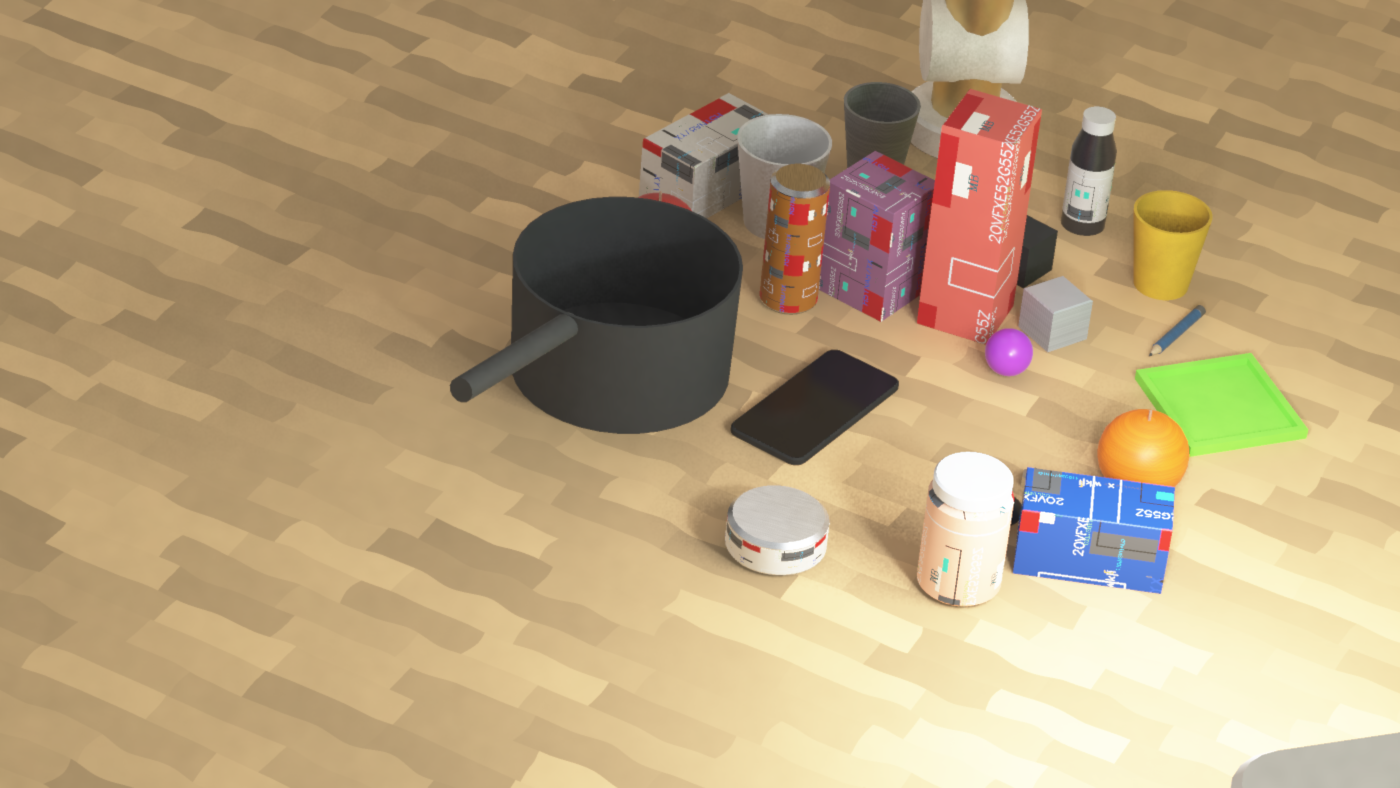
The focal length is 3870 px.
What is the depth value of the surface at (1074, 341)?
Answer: Maybe 3.49 m.
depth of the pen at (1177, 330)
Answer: About 3.51 m from the camera.
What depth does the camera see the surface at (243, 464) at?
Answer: 3.27 m, roughly.
